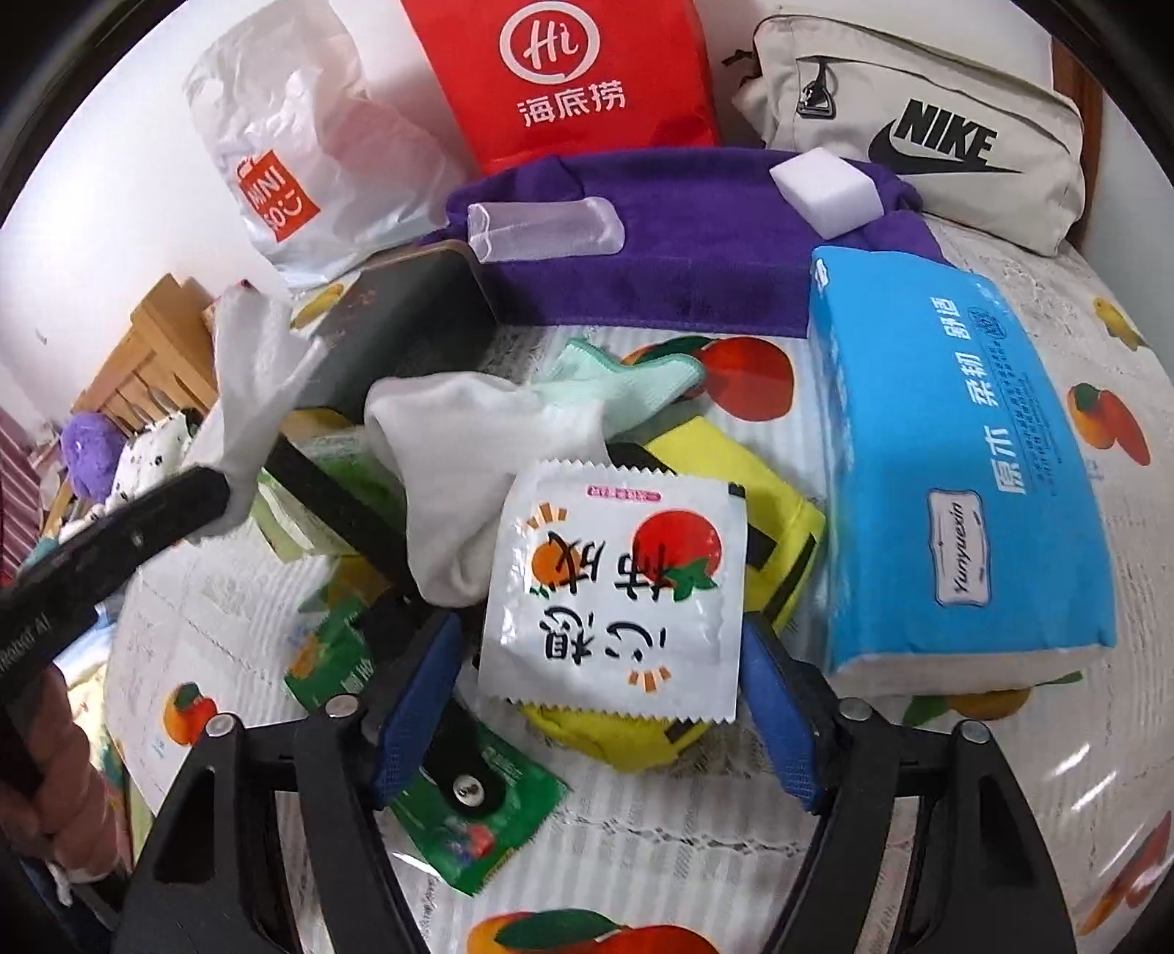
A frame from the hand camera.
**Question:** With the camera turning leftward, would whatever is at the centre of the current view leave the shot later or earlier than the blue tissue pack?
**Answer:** Later.

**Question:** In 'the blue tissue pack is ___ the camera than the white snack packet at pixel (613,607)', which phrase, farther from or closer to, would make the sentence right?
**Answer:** Closer to.

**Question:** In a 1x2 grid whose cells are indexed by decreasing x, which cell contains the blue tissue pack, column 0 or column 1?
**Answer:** Column 0.

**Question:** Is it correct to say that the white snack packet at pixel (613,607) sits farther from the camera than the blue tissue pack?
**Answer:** Yes.

